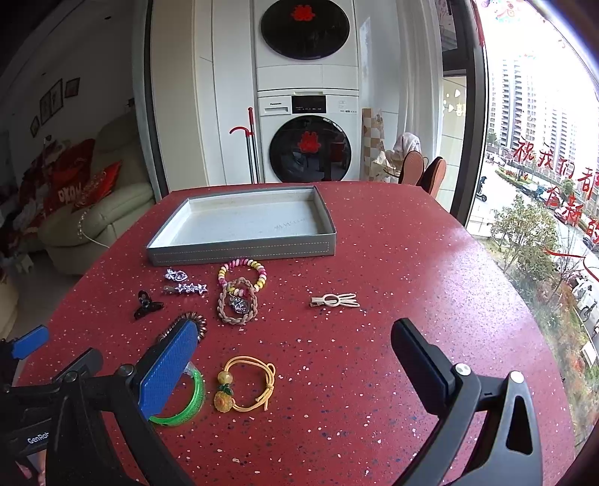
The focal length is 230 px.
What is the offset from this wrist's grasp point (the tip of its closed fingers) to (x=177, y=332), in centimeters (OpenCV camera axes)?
(-5.3, -0.2, -3.9)

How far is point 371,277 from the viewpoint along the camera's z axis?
288 mm

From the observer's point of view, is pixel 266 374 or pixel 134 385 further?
pixel 266 374

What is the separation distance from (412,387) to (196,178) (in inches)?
49.41

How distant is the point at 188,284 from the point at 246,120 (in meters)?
1.253

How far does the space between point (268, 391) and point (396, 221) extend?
1.224 ft

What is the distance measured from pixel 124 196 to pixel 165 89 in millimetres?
597

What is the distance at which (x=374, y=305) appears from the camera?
25.0 centimetres

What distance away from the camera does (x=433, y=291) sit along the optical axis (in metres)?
0.257

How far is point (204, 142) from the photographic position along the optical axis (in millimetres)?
1022

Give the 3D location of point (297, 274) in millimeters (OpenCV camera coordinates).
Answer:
(5, 25, 301)

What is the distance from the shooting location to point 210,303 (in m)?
0.262

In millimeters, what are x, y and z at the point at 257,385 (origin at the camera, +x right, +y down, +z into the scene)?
(-31, 115, 178)

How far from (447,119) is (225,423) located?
5.208 ft

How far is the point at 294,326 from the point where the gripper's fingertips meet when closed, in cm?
11.0

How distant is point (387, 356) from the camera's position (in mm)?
194

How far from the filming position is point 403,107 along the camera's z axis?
3.373 feet

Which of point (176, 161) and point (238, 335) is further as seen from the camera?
point (176, 161)

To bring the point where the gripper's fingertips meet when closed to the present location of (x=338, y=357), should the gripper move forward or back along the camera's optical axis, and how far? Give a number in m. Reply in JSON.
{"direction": "forward", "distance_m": 0.071}

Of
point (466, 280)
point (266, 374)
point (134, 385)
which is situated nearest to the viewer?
point (134, 385)

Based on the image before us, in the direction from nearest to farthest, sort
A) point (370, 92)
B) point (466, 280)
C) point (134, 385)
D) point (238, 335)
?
point (134, 385), point (238, 335), point (466, 280), point (370, 92)

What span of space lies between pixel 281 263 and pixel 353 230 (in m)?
0.147

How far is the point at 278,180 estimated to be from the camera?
4.568 ft

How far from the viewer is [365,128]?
1.219m

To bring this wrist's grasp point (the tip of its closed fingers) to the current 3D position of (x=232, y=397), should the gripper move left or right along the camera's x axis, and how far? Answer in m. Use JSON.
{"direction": "left", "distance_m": 0.054}

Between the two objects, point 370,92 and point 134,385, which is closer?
point 134,385

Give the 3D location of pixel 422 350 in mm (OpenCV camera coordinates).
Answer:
(52, 38, 76)
